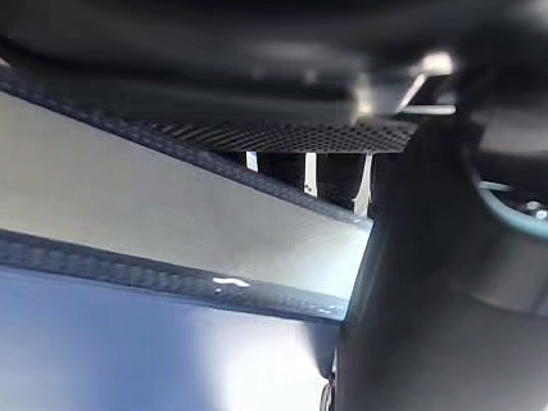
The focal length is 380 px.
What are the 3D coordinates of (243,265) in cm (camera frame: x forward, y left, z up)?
(8.1, 0.6, -1.3)

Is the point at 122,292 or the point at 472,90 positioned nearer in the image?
the point at 472,90

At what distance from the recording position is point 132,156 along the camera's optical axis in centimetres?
7.5

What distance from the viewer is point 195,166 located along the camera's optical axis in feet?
0.27

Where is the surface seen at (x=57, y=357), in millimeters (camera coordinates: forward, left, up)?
(75, 41, -29)

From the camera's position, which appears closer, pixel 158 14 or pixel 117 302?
pixel 158 14

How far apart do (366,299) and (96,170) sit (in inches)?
2.02

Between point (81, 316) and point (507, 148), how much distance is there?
7.2 cm

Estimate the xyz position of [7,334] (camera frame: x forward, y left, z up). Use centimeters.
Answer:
(6.7, 4.5, -2.2)

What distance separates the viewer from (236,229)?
3.19 inches

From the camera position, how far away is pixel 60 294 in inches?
2.53

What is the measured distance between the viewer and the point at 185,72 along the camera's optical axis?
0.165ft

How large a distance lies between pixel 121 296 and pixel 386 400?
4.8cm

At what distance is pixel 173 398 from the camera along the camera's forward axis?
0.09 m

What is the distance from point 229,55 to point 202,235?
3.9cm

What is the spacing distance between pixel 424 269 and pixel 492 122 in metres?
0.02

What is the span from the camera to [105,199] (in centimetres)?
7.0

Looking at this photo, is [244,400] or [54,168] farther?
[244,400]

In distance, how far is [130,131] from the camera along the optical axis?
75mm

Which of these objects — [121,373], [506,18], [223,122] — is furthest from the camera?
[121,373]

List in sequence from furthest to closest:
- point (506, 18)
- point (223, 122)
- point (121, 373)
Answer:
point (121, 373) > point (223, 122) > point (506, 18)

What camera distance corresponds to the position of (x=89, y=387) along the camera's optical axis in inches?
3.28

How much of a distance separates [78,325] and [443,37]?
0.237 feet
